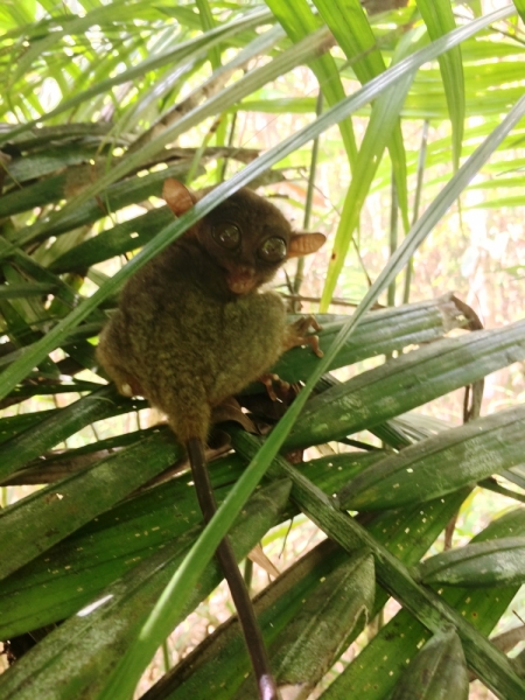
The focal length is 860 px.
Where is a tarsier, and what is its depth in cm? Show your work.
Pixel: (209, 337)
Edge pixels: (198, 194), (265, 698)
Span in the image = sqrt((265 - 198)^2 + (698 - 194)^2) = 508 px
True span: about 24.0 cm
Depth = focal length * true span / span in the image = 860 * 24.0 / 508 = 40.6 cm
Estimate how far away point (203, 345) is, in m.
0.397
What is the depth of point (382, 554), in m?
0.346
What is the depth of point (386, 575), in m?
0.343
